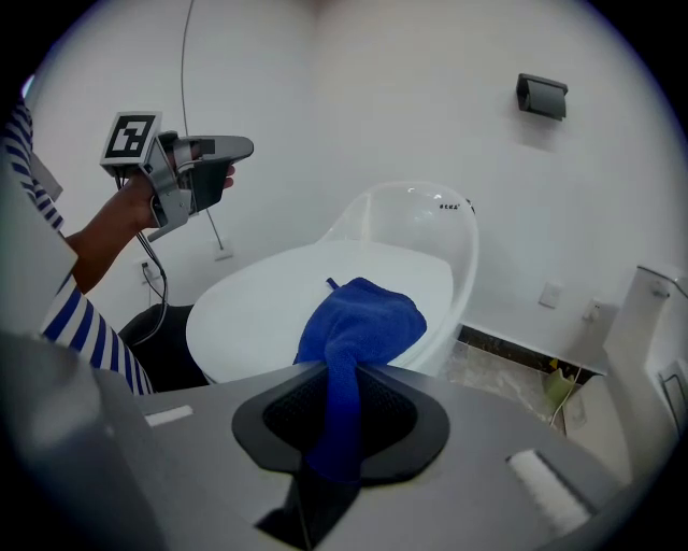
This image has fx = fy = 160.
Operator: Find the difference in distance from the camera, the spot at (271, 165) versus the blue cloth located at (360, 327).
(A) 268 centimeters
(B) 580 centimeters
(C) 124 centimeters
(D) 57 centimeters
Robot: D
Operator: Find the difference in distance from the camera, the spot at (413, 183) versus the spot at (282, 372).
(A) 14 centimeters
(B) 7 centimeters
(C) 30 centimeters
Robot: C
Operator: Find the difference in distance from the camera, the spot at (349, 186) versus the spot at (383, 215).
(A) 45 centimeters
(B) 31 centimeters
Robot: B
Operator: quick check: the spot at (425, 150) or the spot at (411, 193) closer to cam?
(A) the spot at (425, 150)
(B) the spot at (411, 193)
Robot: B
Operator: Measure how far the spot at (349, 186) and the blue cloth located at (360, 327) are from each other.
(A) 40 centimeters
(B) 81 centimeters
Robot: B
